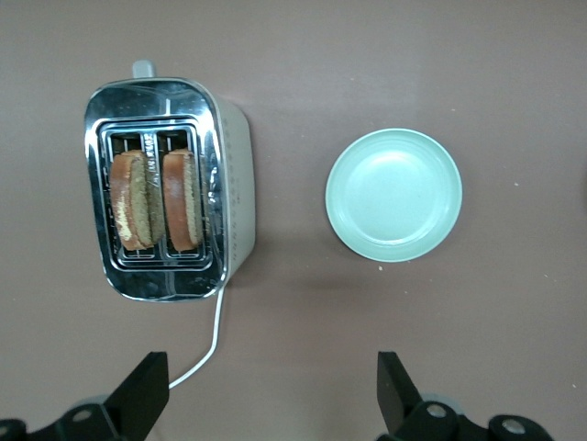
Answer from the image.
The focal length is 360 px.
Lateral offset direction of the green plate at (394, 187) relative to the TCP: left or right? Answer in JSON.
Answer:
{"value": "right"}
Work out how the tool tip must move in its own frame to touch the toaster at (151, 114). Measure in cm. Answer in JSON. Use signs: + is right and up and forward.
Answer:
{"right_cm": -14.2, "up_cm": 15.9, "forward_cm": 22.2}
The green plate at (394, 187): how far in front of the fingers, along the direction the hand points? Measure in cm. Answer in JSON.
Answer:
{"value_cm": 38.6}
